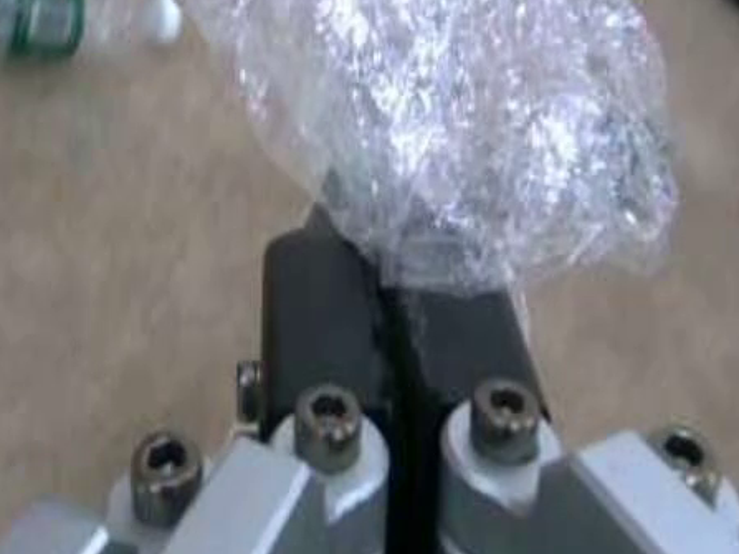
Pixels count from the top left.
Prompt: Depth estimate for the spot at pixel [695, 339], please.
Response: 67.1 cm, roughly.

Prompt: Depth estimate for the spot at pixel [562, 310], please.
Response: 63.8 cm, roughly.

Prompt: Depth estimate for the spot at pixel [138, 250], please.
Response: 51.1 cm, roughly.

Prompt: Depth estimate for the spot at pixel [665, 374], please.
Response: 64.2 cm, roughly.

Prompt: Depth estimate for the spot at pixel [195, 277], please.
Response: 51.9 cm, roughly.

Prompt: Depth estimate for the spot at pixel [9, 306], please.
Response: 46.2 cm, roughly.

